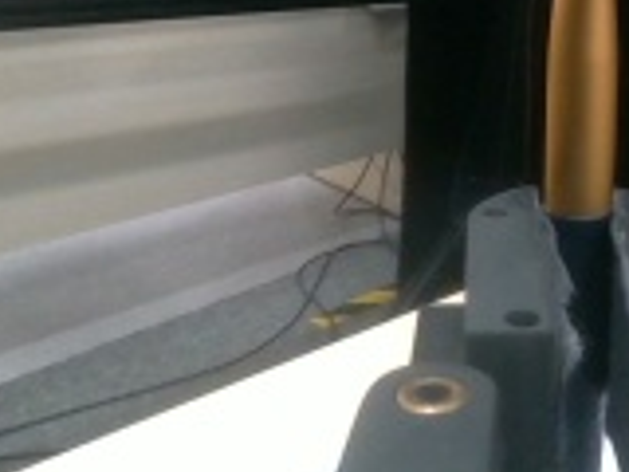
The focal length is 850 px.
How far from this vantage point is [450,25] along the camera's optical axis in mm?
1374

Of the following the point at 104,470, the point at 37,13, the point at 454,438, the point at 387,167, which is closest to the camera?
the point at 454,438

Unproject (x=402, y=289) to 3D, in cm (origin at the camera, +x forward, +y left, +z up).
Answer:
(161.6, -17.2, -10.0)

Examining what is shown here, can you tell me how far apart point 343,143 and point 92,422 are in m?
0.773

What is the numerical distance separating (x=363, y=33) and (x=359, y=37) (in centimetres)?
1.6

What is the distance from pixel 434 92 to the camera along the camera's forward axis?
4.635 feet

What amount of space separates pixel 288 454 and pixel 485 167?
1.184 m

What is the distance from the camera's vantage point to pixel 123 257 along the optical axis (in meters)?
1.887

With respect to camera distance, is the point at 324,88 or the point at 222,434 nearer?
the point at 222,434

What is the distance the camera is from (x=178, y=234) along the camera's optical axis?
1967 mm

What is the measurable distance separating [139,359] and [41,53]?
1.917 feet

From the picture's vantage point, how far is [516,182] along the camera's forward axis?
5.183 feet

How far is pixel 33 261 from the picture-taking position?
181.5cm

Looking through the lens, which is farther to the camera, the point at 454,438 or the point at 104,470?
the point at 104,470

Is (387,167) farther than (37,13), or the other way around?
(387,167)

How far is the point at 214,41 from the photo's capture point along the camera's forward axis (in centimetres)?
160.6

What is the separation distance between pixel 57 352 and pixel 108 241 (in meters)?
0.288

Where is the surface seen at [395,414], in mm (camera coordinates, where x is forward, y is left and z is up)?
(68, -7, -14)

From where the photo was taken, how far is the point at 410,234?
1533mm

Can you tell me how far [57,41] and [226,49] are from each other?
12.28 inches

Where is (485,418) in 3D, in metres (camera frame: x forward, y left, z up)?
(0.067, -0.014, -0.015)

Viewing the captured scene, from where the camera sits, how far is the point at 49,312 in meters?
1.748

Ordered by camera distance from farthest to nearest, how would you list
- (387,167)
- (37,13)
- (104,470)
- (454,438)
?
1. (387,167)
2. (37,13)
3. (104,470)
4. (454,438)
